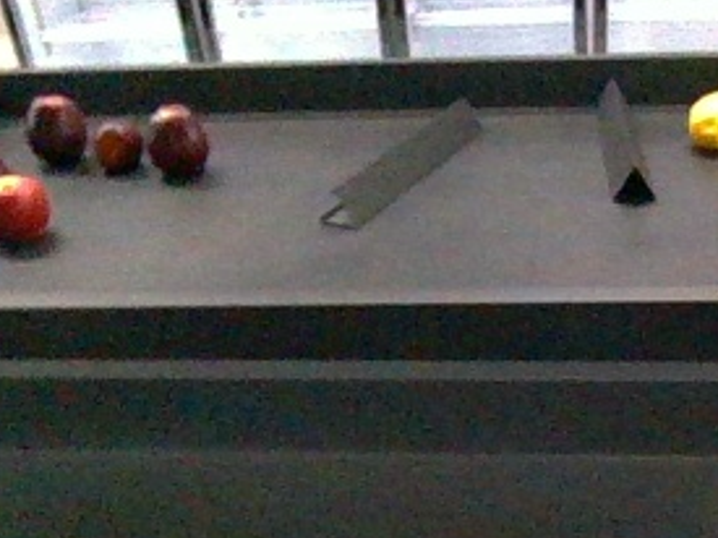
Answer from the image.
Q1. Check whether the distance from the camera to the spot at pixel 405,74 is below 7 ft.
[a] No
[b] Yes
A1. [b]

Q2. Depth-wise, which is further back, the spot at pixel 714,87 or the spot at pixel 620,502?
[a] the spot at pixel 620,502
[b] the spot at pixel 714,87
A2. [b]

Q3. So how far away from us is the spot at pixel 19,71 in this picture?
[a] 6 ft
[b] 10 ft
A3. [a]

Q4. In this picture, how far from the camera is the spot at pixel 685,95?
[a] 5 ft
[b] 22 ft
[c] 46 ft
[d] 10 ft
A4. [a]

Q5. how far is it the spot at pixel 685,95 to the spot at pixel 620,502
[a] 1 ft
[b] 2 ft
[c] 3 ft
A5. [c]

